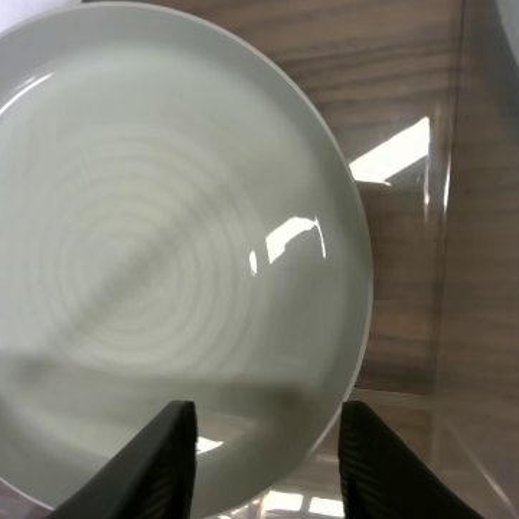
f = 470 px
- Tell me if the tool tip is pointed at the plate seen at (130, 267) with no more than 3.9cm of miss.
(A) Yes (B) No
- B
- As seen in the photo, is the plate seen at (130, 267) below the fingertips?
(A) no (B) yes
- A
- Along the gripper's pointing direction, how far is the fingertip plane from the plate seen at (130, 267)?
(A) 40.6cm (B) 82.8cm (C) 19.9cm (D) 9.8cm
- D
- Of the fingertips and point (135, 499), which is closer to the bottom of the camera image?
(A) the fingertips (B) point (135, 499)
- B
